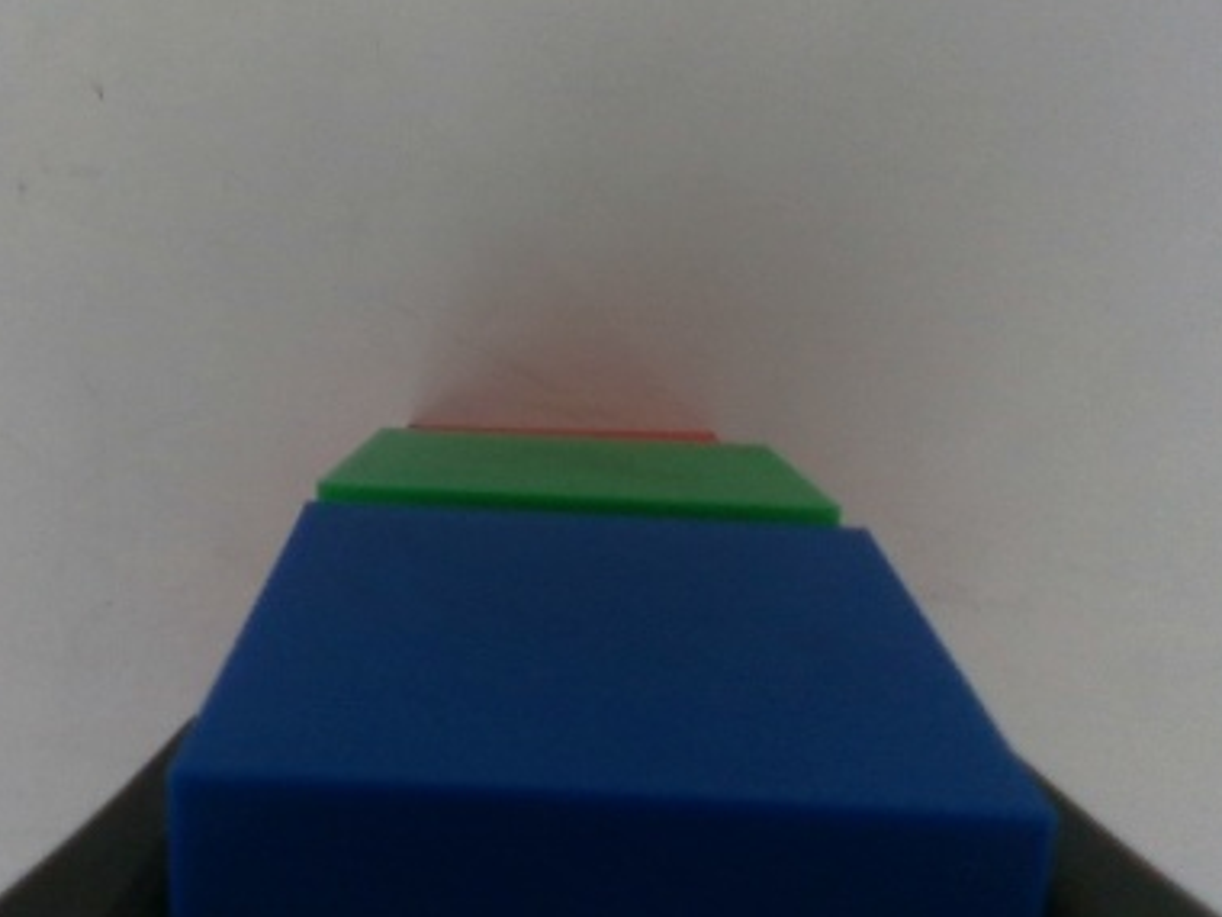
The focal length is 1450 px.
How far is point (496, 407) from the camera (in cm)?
23.3
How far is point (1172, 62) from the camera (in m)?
0.229
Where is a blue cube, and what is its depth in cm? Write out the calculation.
Pixel: (612, 764)
Edges: (175, 762), (1017, 762)
Size in the image = 1017 - 175 = 842 px
Physical size ≈ 5.8 cm
Distance from the camera = focal length * physical size / size in the image = 1450 * 5.8 / 842 = 10.0 cm
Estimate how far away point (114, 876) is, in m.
0.091
